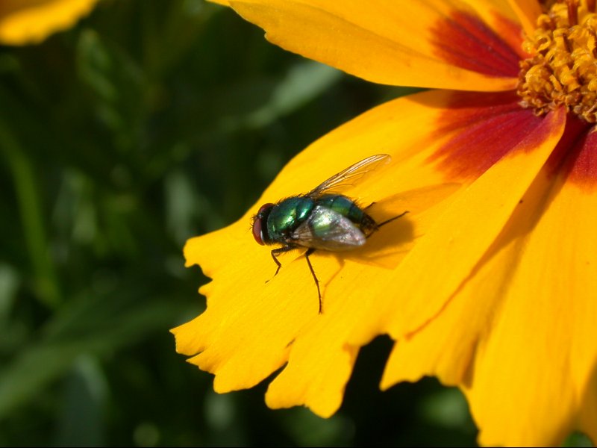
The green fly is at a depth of 9 cm.
